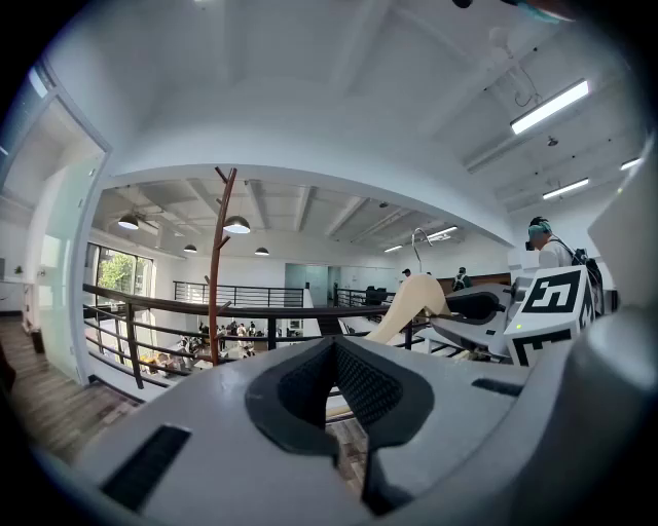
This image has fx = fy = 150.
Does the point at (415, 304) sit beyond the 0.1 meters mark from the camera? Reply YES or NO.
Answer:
YES
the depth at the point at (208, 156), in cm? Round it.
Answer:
approximately 102 centimeters
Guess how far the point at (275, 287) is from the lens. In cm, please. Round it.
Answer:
approximately 633 centimeters
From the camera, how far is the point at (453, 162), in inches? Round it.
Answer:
approximately 81 inches
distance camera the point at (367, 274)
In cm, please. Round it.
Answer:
approximately 696 centimeters
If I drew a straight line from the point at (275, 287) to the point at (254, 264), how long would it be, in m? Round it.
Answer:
approximately 1.29 meters
